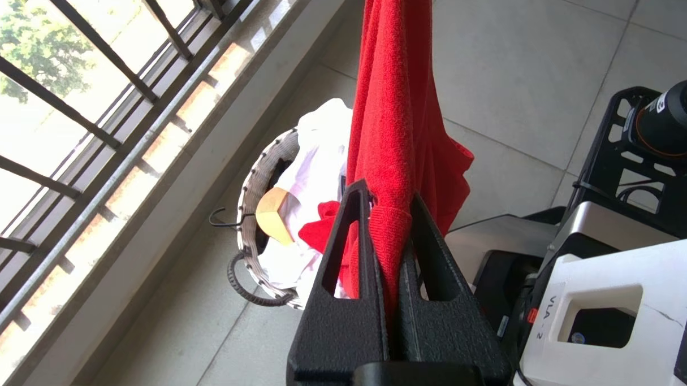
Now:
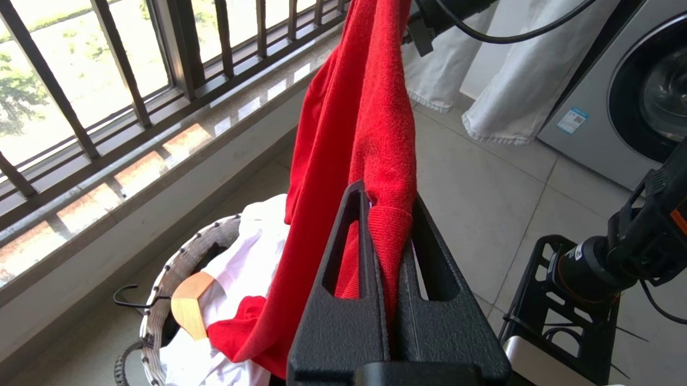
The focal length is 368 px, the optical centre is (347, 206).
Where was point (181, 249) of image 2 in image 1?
[252, 170]
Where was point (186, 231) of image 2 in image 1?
[251, 151]
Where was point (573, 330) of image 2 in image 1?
[652, 186]
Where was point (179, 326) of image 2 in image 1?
[268, 236]
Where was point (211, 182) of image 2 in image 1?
[261, 99]
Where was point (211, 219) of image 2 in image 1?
[271, 136]
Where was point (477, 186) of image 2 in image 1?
[541, 43]
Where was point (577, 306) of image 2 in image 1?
[658, 161]
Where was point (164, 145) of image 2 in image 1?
[210, 73]
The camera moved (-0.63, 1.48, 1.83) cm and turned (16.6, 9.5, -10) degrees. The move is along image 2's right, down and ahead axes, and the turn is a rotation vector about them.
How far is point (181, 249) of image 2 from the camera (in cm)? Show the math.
Same point in image 1: (252, 170)
Lens distortion: small
Corrected for the turn = (252, 170) rotated by (-16.6, -9.5, 10) degrees = (181, 255)
Disparity in y = 255 − 249 = 6 px, too small to triangulate
Depth ≈ 68.0 cm
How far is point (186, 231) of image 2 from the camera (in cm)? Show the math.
Same point in image 1: (251, 151)
Lens distortion: small
Corrected for the turn = (251, 151) rotated by (-16.6, -9.5, 10) degrees = (186, 236)
Disparity in y = 236 − 231 = 5 px, too small to triangulate
Depth ≈ 106.7 cm
